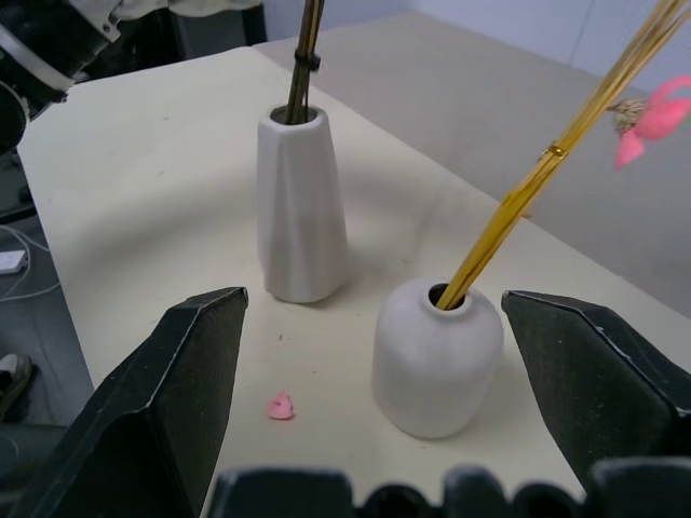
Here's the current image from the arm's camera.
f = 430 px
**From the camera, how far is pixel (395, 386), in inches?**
I'd estimate 9.2 in.

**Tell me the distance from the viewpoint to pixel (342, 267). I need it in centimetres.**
Somewhere near 32.9 cm.

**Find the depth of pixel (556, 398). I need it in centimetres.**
Pixel (556, 398) sits about 8.2 cm away.

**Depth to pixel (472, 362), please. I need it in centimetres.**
That's 21.2 cm.

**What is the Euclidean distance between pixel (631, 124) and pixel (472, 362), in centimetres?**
About 12.6 cm apart.

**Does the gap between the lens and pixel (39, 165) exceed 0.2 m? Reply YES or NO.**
YES

